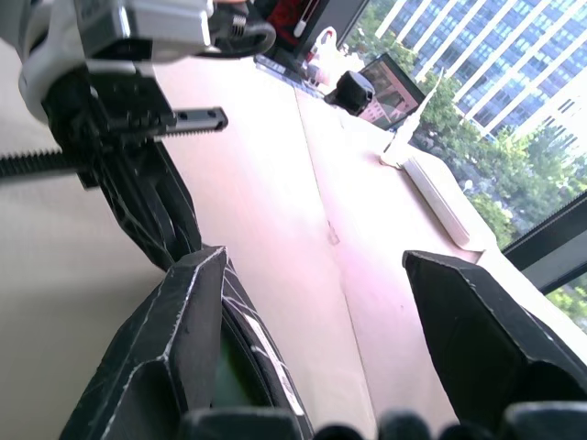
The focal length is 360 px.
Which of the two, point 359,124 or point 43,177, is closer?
point 43,177

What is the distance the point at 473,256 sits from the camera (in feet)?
1.703

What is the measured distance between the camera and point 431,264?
9.0 centimetres

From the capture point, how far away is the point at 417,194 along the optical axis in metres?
0.585

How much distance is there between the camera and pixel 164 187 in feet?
0.583

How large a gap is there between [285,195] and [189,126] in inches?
8.23

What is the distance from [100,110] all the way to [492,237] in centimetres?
56.7

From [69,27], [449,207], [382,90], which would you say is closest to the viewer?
[69,27]

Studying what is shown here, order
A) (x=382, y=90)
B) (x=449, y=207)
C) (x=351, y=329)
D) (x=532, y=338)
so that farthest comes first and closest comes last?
(x=382, y=90), (x=449, y=207), (x=351, y=329), (x=532, y=338)

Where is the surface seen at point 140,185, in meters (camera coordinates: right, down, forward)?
(-0.069, -0.016, 0.168)

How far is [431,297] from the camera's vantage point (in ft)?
0.288

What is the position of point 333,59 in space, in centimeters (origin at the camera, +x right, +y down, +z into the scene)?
(11.9, -42.8, 96.3)

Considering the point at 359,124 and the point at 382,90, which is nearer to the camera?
the point at 359,124

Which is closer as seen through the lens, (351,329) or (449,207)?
(351,329)

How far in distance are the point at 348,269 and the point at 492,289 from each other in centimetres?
28.1

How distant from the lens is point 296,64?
3.122ft

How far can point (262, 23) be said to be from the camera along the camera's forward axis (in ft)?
0.603

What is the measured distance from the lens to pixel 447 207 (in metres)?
0.534

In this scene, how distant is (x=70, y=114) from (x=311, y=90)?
2.973 feet

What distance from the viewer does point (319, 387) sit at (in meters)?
0.246

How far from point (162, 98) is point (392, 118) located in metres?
0.783

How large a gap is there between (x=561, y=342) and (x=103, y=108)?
0.550ft

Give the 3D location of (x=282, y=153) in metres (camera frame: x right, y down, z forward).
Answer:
(-0.007, -0.081, 0.444)
